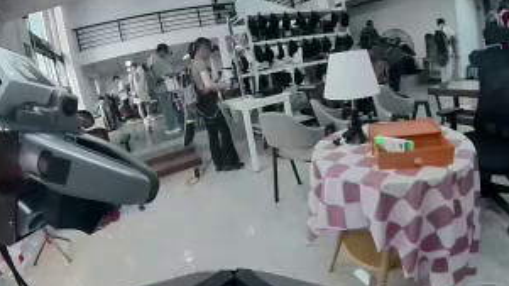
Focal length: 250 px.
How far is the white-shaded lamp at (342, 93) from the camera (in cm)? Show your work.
Real span ≈ 17.5 cm
Endpoints: (323, 90), (370, 98)
Apparent span = √((370 - 323)² + (98 - 90)²) = 48 px
Distance from the camera = focal length · real span / apparent span = 250 · 17.5 / 48 = 91.1 cm
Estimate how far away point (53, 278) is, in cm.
164.2
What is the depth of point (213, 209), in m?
2.283
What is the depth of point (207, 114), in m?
3.079
